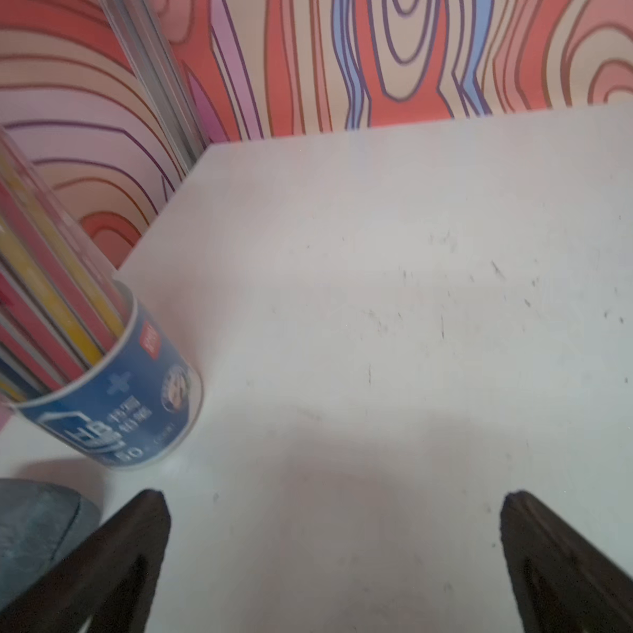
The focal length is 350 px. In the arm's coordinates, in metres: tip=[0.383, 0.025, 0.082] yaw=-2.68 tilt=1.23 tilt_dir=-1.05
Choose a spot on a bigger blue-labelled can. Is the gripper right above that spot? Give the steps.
Bigger blue-labelled can: pixel (121, 414)
Spot straight below the gripper: (363, 565)
Gap right in the image ~ -0.102 m
Gap up in the image ~ 0.051 m
Image right, in the arm's axes = (cos(yaw), sin(yaw)) = (cos(-2.68), sin(-2.68)) = (-0.895, -0.445)
Image up, in the arm's axes = (-sin(yaw), cos(yaw)) = (0.445, -0.895)
Move = gap right * image right + gap up * image up = -0.102 * (-0.895, -0.445) + 0.051 * (0.445, -0.895) = (0.114, 0.000) m
Goal = tip + move = (0.383, 0.025) + (0.114, 0.000) = (0.497, 0.025) m
Length of the move = sqrt(0.114**2 + 0.000**2) = 0.114 m
Lined up (within 0.02 m)? 0.114 >= 0.02, so no
